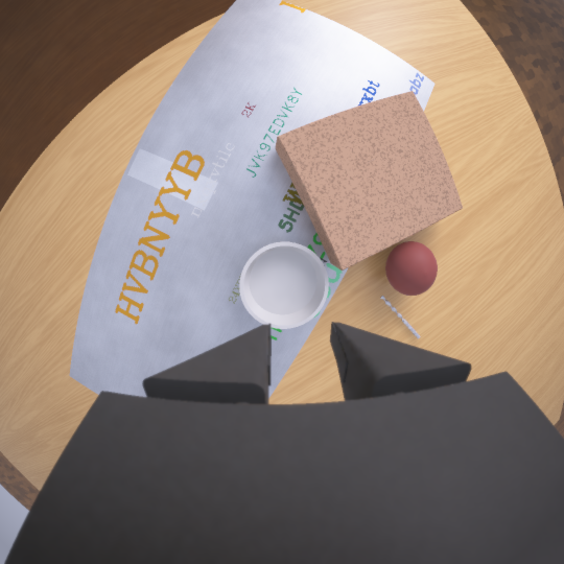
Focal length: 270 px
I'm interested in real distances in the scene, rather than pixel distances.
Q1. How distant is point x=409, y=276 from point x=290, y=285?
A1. 9.1 cm.

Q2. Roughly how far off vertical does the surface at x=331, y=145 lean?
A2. 90°.

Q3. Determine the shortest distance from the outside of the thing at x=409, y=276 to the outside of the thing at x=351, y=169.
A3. 0.6 cm.

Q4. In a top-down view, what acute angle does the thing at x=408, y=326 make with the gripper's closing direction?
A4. 43°.

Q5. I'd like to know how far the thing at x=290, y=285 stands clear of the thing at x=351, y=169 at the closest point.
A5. 0.8 cm.

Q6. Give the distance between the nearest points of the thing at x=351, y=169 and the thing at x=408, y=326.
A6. 4.5 cm.

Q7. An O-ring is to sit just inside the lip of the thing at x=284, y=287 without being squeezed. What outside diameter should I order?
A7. 6.0 cm.

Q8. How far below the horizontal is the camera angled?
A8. 76°.

